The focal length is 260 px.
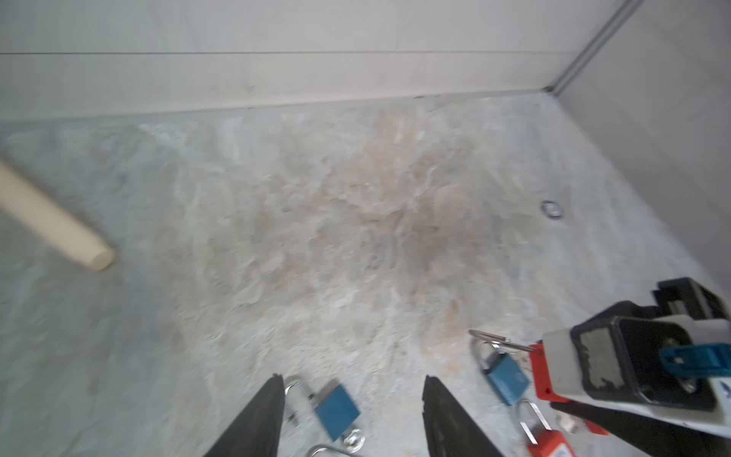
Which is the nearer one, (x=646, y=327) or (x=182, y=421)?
(x=646, y=327)

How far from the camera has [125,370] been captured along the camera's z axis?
0.26 meters

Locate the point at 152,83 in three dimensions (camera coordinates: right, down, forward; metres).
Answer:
(-0.303, -0.226, 0.388)

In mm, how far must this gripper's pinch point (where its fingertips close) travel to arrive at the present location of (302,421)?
220

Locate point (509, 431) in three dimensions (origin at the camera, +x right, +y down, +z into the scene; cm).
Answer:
(18.7, 20.9, 30.2)

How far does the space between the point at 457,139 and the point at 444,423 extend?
54.0cm

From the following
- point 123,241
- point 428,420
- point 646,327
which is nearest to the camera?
point 428,420

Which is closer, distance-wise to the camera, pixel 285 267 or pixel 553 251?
pixel 285 267

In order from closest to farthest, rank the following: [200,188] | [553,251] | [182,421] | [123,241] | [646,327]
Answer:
[646,327] < [182,421] < [123,241] < [200,188] < [553,251]

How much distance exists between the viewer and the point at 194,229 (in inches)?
13.15

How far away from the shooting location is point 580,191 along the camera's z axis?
0.52 metres

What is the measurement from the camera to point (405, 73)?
0.53 meters

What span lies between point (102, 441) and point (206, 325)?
0.388 feet

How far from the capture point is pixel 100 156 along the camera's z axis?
354 millimetres

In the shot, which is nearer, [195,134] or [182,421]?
[182,421]

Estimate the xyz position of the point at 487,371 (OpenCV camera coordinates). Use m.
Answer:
(0.169, 0.150, 0.318)

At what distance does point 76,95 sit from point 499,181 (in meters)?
0.69

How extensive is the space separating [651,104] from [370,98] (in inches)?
24.29

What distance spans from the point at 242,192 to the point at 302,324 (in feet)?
0.65

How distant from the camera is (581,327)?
0.12 m

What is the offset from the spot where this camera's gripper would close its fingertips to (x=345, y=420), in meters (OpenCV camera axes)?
(-0.006, 0.121, 0.171)

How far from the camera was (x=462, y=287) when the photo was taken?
0.37m

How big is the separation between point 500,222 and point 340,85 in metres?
0.38

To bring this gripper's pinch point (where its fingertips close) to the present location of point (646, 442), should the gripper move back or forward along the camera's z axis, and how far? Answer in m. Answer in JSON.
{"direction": "forward", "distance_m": 0.051}

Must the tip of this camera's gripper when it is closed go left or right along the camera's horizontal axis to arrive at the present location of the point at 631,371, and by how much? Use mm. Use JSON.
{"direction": "right", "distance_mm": 122}

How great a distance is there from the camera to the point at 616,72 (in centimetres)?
59.9

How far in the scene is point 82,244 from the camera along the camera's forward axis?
277 millimetres
